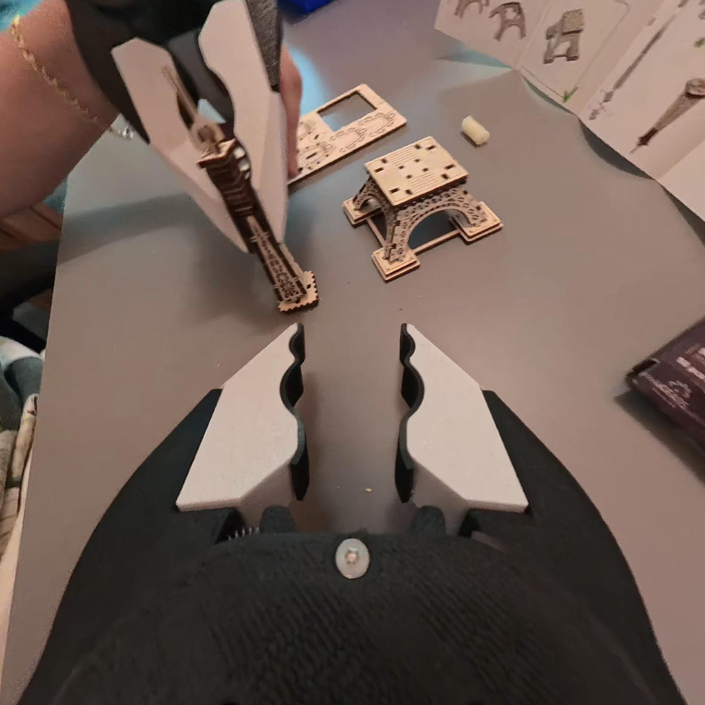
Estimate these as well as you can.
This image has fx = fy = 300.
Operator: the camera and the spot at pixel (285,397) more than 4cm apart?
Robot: Yes.
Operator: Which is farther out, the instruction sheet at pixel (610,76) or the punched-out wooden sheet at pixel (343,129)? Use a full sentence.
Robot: When the instruction sheet at pixel (610,76) and the punched-out wooden sheet at pixel (343,129) are compared by camera distance, the farther is the punched-out wooden sheet.
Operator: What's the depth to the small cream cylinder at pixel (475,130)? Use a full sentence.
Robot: From the viewpoint of this photo, the small cream cylinder at pixel (475,130) is 22.6cm away.
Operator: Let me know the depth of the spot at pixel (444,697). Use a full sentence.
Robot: The estimated depth of the spot at pixel (444,697) from the camera is 3.7cm.
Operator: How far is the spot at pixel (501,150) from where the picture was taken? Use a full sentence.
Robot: The distance from the camera to the spot at pixel (501,150) is 22.3cm.
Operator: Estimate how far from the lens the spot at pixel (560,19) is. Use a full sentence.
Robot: The distance from the camera to the spot at pixel (560,19) is 21.8cm.
